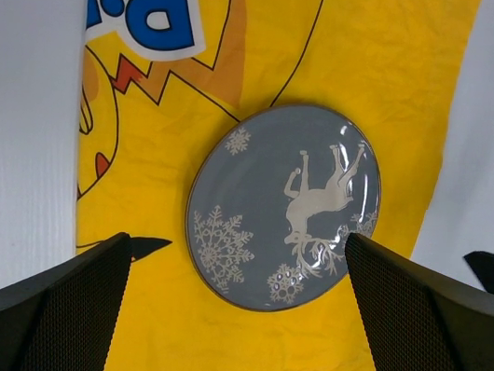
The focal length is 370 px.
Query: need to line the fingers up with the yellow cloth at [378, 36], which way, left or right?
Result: right
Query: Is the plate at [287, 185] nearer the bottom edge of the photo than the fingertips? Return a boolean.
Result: false
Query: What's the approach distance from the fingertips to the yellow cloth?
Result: around 26.7 centimetres
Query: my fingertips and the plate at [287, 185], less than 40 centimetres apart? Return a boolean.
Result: true
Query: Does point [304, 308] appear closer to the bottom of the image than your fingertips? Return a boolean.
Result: true
